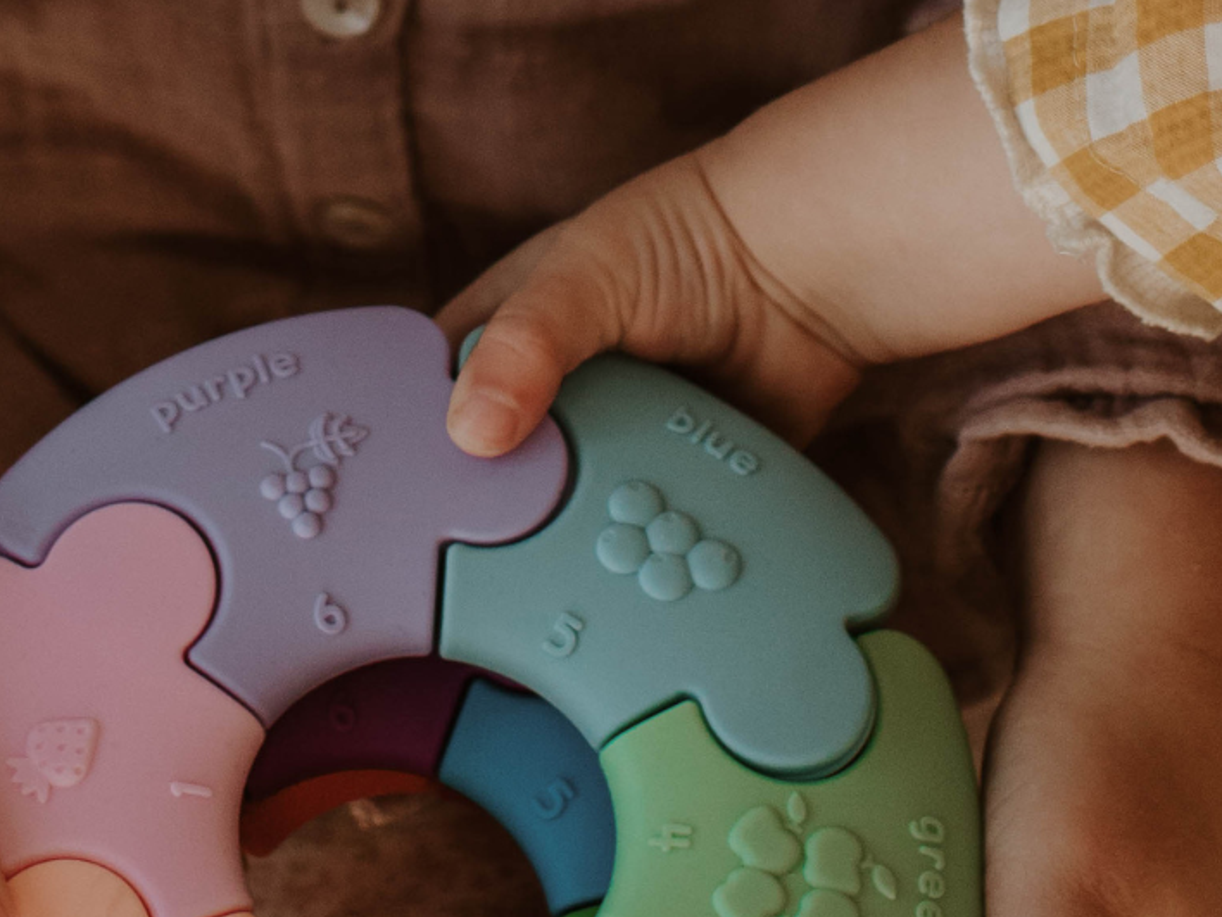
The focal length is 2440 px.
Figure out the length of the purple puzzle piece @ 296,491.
roughly 3.0 inches

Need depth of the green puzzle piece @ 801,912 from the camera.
roughly 12.2 inches

